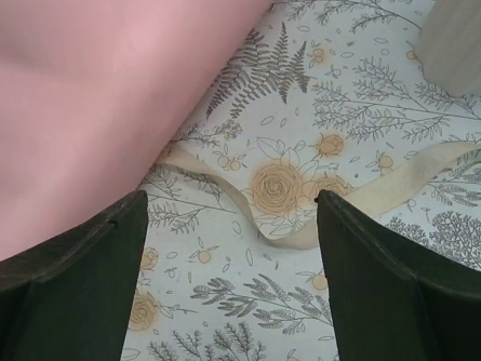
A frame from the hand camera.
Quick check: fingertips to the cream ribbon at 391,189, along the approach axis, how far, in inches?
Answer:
4.1 inches forward.
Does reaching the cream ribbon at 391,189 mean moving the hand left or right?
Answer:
Right, I think.
